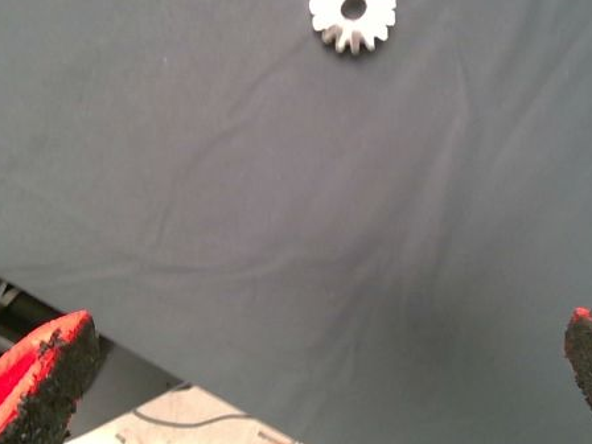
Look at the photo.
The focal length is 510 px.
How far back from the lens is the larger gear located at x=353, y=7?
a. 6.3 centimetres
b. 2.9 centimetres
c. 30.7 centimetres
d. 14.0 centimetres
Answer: c
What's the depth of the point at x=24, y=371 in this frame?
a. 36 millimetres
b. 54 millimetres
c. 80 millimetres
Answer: c
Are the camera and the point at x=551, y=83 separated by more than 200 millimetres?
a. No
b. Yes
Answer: b
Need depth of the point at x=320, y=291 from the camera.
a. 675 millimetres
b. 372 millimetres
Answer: b
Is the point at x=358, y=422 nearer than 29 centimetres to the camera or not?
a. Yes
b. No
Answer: b
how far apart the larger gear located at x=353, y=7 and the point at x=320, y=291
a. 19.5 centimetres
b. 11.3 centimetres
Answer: a
